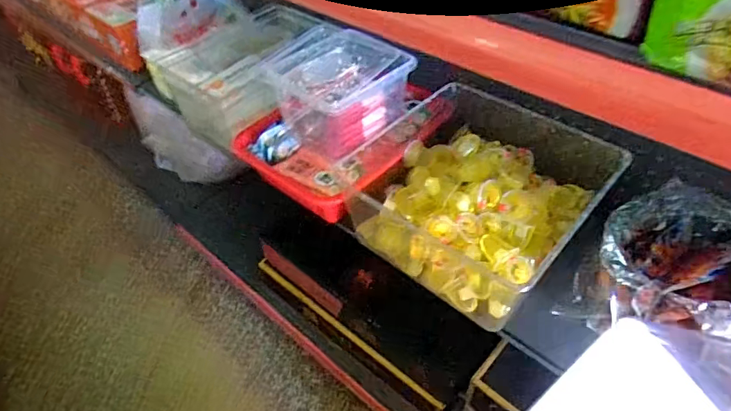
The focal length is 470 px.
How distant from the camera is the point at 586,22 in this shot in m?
0.338

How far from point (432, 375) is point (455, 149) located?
44.1cm

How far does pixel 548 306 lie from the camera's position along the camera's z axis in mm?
644

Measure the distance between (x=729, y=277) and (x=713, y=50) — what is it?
14.70 inches

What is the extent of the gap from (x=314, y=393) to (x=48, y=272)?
1.101 meters

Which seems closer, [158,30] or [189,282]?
[158,30]

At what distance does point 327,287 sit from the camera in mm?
1022

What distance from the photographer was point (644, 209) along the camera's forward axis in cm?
62.6

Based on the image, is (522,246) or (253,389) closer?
(522,246)

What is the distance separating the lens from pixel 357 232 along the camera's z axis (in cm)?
71.9

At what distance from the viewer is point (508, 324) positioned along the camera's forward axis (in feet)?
2.141

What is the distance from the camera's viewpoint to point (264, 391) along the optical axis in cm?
115.7

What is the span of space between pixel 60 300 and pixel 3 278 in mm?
288

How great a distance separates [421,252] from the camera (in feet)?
2.093

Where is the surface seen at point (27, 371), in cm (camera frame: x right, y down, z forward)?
(-89.4, 44.0, 123.5)

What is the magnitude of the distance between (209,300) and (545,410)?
115.6 cm

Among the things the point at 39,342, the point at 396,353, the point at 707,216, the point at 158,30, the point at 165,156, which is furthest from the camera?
the point at 165,156

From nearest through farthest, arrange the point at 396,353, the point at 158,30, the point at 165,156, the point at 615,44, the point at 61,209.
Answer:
the point at 615,44 < the point at 396,353 < the point at 158,30 < the point at 165,156 < the point at 61,209

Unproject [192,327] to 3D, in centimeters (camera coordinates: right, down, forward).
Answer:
(-49.0, 34.6, 132.1)

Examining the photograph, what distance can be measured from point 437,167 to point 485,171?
84mm

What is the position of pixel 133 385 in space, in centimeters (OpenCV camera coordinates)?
(-60.0, 46.7, 121.0)

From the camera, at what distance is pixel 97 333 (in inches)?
52.65
